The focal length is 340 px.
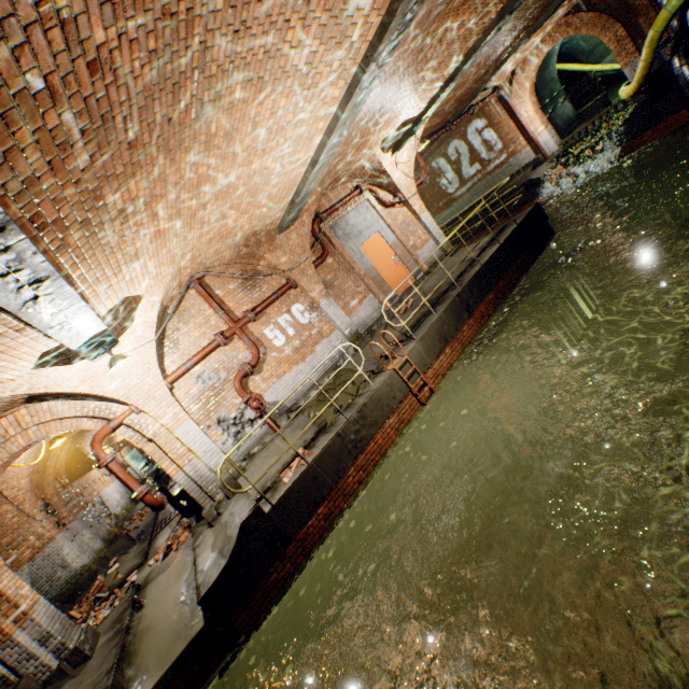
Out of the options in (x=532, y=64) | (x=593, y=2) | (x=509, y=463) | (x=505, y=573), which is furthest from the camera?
(x=532, y=64)

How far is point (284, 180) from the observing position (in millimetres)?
6641

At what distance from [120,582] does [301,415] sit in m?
7.54

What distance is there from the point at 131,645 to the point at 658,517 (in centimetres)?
1045

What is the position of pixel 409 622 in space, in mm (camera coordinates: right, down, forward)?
(1380, 5898, 7301)

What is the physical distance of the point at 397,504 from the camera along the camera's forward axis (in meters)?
7.69

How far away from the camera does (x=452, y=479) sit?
842cm

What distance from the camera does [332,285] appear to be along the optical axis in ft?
34.7

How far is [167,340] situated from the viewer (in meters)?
8.38

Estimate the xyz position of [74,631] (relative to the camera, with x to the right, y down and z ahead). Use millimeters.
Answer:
(-5556, 5911, 7098)

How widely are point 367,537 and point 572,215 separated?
16474mm

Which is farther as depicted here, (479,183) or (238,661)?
(479,183)

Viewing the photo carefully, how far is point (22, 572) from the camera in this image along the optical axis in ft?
33.7

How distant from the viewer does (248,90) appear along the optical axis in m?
4.03

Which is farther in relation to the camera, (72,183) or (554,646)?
(554,646)

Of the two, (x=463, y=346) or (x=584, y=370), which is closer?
(x=463, y=346)

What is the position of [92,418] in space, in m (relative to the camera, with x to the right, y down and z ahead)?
(-5.50, 1.61, 7.50)

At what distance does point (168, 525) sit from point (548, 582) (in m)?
11.7

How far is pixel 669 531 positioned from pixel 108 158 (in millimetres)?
10426

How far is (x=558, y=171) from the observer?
14953mm

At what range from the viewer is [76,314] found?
14.8ft

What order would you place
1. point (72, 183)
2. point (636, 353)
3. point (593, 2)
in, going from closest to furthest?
point (72, 183), point (636, 353), point (593, 2)

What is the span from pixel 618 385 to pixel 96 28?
12438 millimetres
